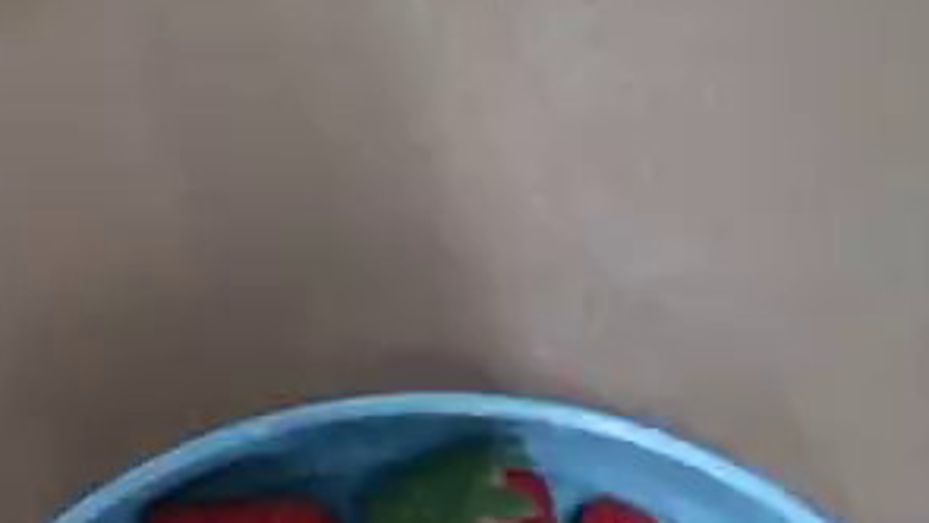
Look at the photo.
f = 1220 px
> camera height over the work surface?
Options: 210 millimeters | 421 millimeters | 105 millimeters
210 millimeters
